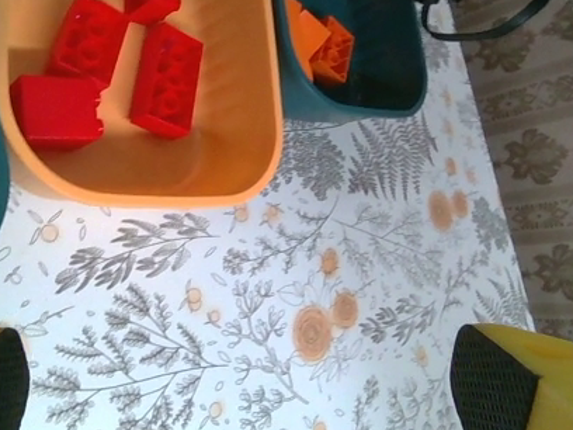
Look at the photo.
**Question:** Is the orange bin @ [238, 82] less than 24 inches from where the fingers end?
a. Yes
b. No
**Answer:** a

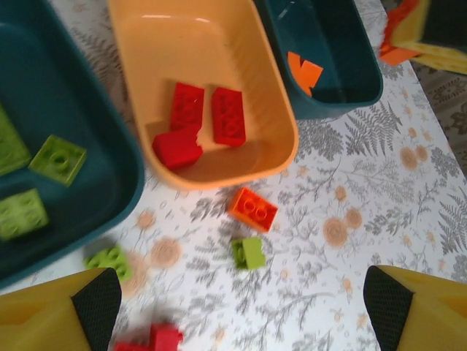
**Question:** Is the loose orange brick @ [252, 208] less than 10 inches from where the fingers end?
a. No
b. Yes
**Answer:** b

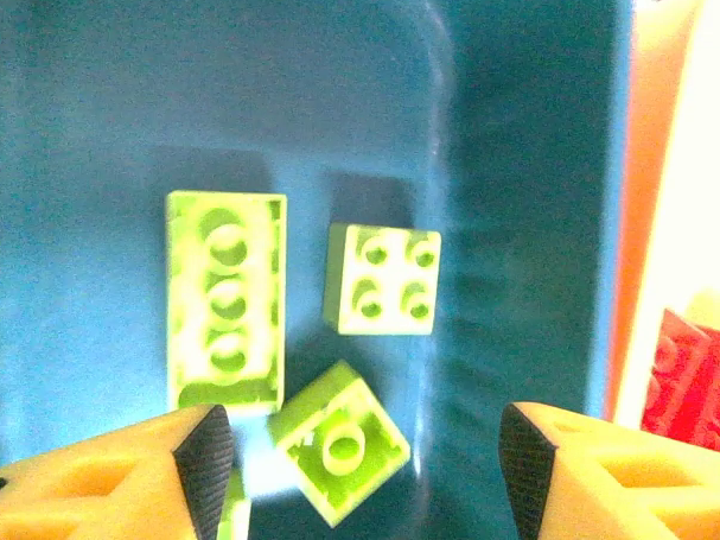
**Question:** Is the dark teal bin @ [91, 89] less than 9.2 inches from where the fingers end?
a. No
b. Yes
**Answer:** b

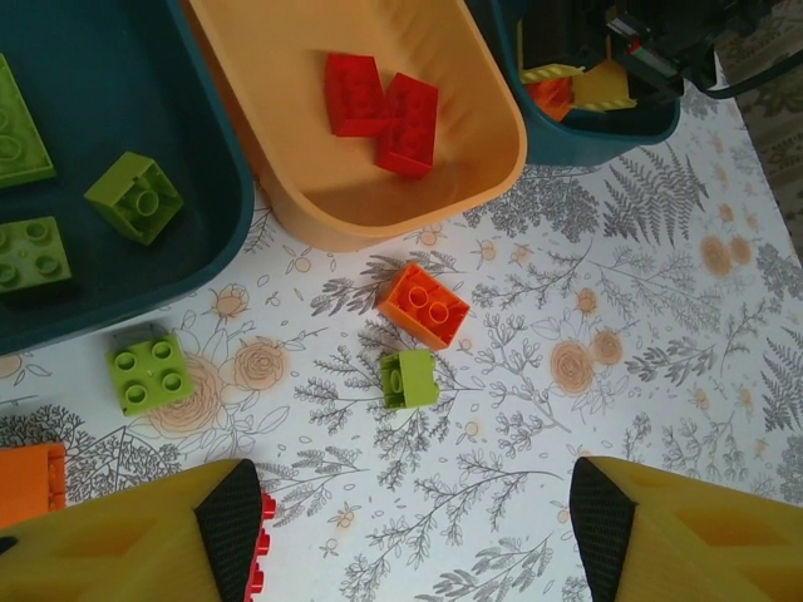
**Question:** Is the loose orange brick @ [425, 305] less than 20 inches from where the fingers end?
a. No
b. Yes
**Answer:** b

